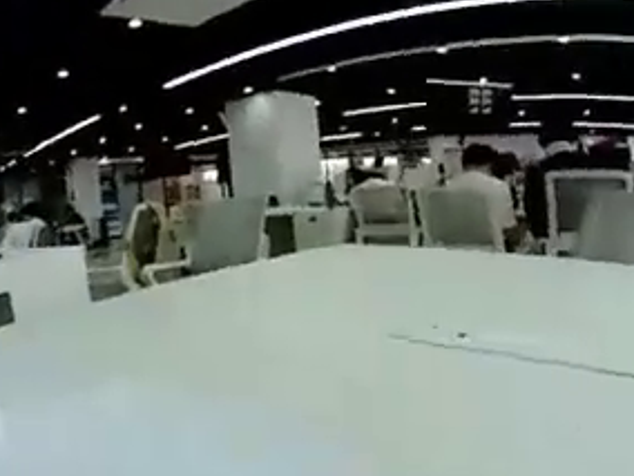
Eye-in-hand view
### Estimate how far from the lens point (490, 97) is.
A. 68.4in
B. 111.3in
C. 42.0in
B.

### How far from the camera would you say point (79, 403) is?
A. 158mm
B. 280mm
B.

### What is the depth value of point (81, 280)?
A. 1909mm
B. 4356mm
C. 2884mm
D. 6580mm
A.

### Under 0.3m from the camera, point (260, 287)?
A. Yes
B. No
B.

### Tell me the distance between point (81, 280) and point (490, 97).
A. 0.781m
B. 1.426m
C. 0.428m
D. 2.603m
D.

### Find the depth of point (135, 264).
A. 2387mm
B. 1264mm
A.

